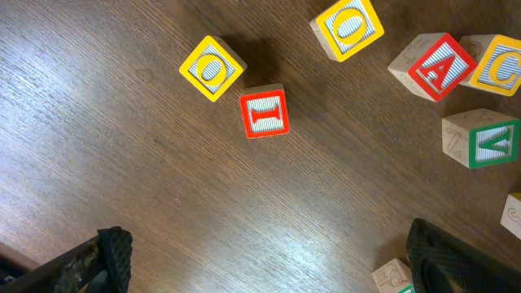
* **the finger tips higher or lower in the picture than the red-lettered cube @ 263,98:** Lower.
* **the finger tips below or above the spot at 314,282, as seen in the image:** Above.
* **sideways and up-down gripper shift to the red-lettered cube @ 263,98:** Right: 0.1 inches, up: 1.0 inches.
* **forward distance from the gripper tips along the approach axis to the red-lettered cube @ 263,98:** 3.8 inches.
